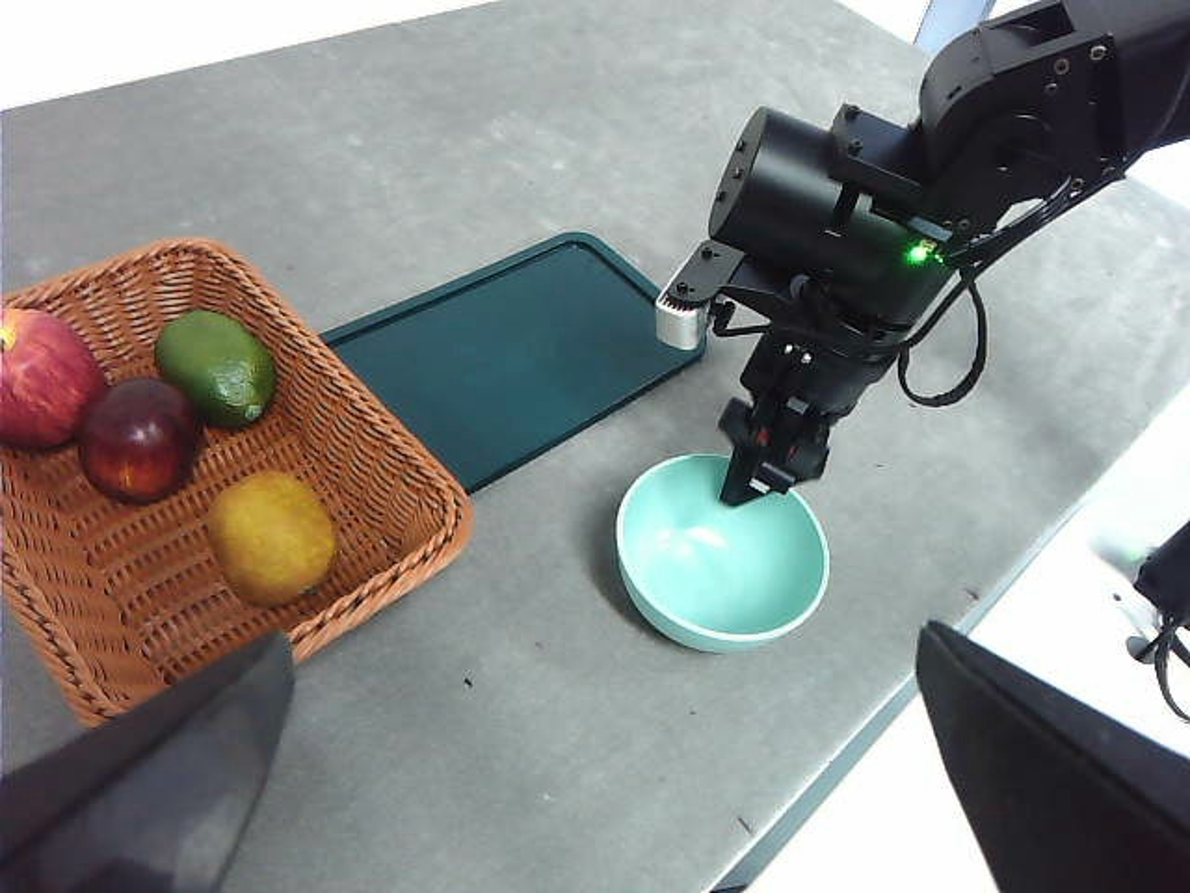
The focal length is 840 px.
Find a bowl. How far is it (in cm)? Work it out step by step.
Position in the image: (726, 577)
Edges: (620, 508), (815, 608)
Apparent size = √((815 − 620)² + (608 − 508)²) = 219 px
Actual size ≈ 12.0 cm
Distance from the camera = focal length × actual size / apparent size = 840 × 12.0 / 219 = 46.0 cm
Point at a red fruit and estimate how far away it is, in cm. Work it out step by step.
Position in the image: (51, 376)
Edges: (52, 315), (52, 445)
Apparent size = 445 − 315 = 130 px
Actual size ≈ 7.1 cm
Distance from the camera = focal length × actual size / apparent size = 840 × 7.1 / 130 = 45.9 cm
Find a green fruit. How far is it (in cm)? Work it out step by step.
Position in the image: (209, 354)
Edges: (173, 321), (263, 411)
Apparent size = √((263 − 173)² + (411 − 321)²) = 127 px
Actual size ≈ 7.3 cm
Distance from the camera = focal length × actual size / apparent size = 840 × 7.3 / 127 = 48.3 cm
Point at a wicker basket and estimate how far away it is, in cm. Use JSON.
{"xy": [121, 599], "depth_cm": 43.6}
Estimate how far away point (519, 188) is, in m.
0.73
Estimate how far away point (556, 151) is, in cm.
77.6
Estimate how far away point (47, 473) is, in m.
0.47
